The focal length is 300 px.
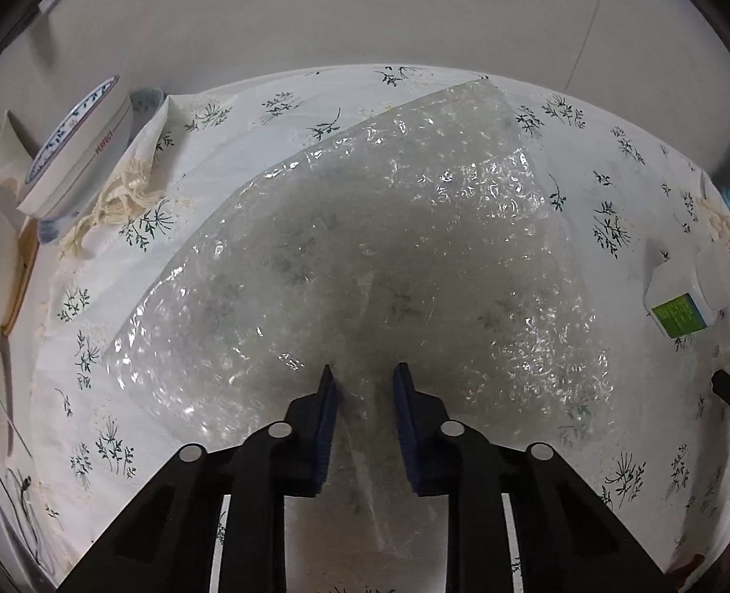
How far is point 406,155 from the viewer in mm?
167

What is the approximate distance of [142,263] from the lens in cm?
15.7

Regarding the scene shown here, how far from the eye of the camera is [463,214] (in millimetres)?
151

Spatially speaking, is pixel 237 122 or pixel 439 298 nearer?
pixel 439 298

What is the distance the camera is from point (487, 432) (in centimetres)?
11.6

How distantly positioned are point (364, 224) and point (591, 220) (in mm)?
149

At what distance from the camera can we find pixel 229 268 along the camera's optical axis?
0.151m

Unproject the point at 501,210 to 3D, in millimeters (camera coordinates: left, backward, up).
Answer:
(-77, -151, 49)

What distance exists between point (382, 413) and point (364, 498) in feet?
0.136

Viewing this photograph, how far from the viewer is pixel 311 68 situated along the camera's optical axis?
20.9 cm

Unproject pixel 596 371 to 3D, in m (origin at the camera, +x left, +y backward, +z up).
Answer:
(-0.124, -0.119, -0.039)

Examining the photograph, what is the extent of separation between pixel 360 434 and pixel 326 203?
0.120 m

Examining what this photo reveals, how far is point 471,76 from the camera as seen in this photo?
0.631ft

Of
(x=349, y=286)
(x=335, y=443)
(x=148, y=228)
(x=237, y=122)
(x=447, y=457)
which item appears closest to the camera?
(x=447, y=457)

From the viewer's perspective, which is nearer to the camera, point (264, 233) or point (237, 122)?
point (264, 233)

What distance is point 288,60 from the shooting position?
20.0cm

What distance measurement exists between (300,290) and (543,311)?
12.4 centimetres

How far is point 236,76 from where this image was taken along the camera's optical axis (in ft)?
0.690

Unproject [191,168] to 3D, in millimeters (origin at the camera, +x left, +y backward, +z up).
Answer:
(132, -182, 99)

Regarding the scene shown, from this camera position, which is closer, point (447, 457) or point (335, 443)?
point (447, 457)

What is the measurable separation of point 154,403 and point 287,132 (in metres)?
0.196

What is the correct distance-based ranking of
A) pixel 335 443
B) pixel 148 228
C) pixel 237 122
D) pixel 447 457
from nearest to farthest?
pixel 447 457 → pixel 335 443 → pixel 148 228 → pixel 237 122

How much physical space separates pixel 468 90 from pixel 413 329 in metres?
0.200
